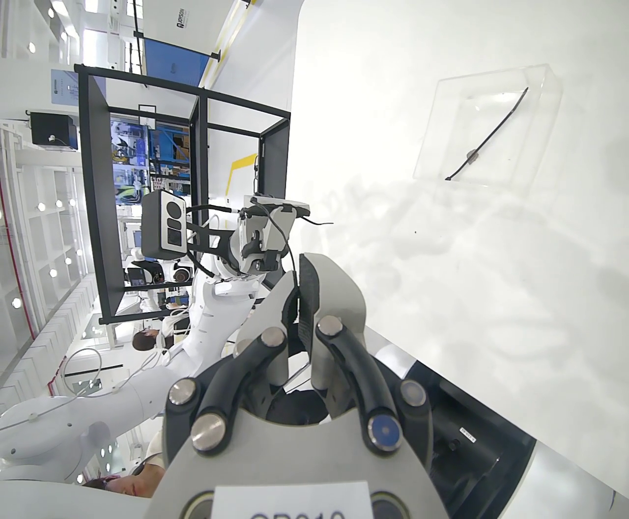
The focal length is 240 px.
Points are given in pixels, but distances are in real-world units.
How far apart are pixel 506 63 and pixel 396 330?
324 mm

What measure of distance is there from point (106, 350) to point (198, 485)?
5482 millimetres

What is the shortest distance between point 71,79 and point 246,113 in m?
3.610

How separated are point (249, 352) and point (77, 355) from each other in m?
5.585

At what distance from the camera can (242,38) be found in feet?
9.317

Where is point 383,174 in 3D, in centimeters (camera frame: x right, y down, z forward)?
(11.1, -12.3, 33.4)

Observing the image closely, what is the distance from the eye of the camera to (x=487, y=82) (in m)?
0.209

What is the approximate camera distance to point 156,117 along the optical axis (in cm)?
97.4

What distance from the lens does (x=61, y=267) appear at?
3.926 m

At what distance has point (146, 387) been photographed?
0.410m

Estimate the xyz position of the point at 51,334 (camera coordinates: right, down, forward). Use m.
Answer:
(-3.781, 1.086, 3.221)

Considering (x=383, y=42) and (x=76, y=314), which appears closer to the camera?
(x=383, y=42)

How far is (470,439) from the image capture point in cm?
50.3

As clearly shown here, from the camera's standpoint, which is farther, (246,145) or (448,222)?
(246,145)

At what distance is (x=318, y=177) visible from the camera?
472mm

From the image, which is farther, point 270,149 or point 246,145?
point 246,145

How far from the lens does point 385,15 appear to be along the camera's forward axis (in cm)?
29.9

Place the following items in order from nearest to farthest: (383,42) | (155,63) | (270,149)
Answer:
(383,42)
(270,149)
(155,63)

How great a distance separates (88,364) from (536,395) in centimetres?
560.4

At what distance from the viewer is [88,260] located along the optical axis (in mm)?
4327

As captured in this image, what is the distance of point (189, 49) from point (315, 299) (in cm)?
518.4

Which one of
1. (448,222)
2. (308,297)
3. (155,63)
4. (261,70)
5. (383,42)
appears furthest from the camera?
(155,63)

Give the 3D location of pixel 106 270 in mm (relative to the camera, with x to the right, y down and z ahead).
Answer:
(-670, 34, 760)
